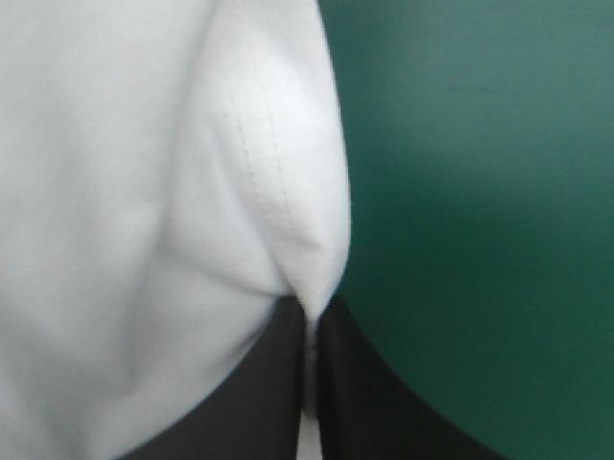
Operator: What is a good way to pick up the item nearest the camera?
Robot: Pinch it gently by an edge and lift slowly so it doesn't snag or stretch.
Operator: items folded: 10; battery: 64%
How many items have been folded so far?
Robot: 10 items have been folded so far.
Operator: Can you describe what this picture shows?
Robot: A blurry close-up of white fabric with a stitched edge against a dark green background, with dark gripper fingertips at the bottom.
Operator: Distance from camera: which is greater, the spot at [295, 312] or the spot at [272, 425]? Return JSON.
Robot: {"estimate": "spot at [295, 312]"}
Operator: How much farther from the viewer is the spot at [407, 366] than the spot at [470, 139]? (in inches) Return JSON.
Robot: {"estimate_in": 1.0}
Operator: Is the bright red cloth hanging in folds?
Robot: The cloth is white, not red.
